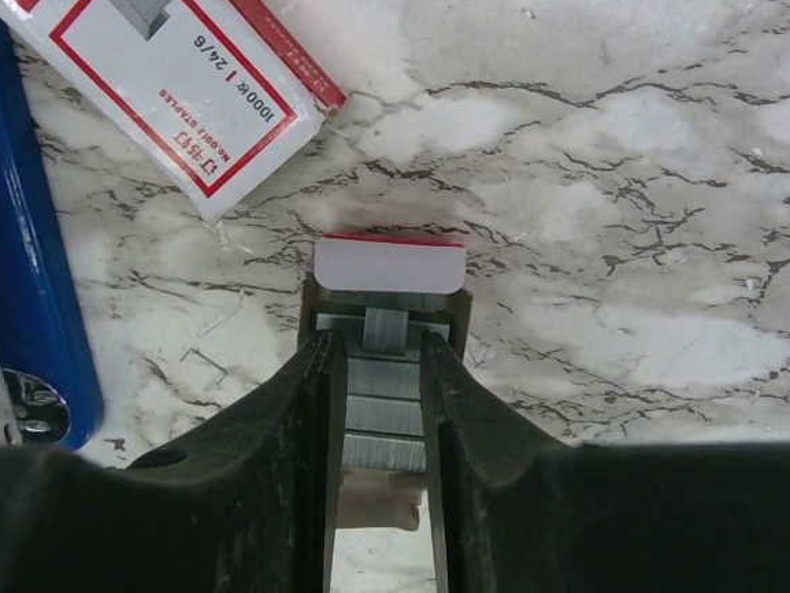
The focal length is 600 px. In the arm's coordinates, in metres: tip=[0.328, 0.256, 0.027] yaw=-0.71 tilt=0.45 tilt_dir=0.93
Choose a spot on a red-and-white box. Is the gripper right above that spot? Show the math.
Red-and-white box: pixel (138, 11)
Where the gripper would land: (382, 333)
Error right in the picture: about -0.042 m
Error up in the picture: about 0.077 m
Picture right, in the arm's axes = (cos(yaw), sin(yaw)) = (cos(-0.71), sin(-0.71)) = (0.758, -0.652)
Picture up, in the arm's axes = (-sin(yaw), cos(yaw)) = (0.652, 0.758)
Move = error right * picture right + error up * picture up = -0.042 * (0.758, -0.652) + 0.077 * (0.652, 0.758) = (0.018, 0.086) m
New position = tip + move = (0.328, 0.256) + (0.018, 0.086) = (0.346, 0.342) m
Length of the move = sqrt(0.018^2 + 0.086^2) = 0.088 m
Lined up (within 0.02 m)? 0.088 >= 0.02, so no
